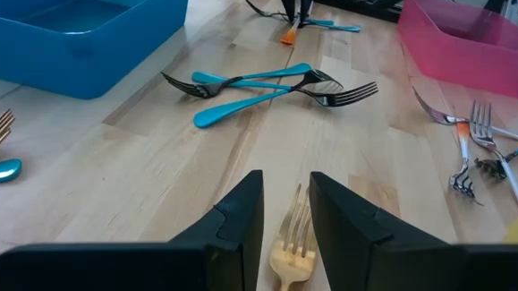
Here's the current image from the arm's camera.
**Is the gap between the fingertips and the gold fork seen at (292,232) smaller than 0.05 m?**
No.

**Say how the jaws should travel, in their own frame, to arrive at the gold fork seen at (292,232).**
Right 0.011 m, down 0.079 m and forward 0.070 m.

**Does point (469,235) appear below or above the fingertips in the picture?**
Below.

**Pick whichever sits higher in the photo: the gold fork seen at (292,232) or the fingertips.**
The fingertips.

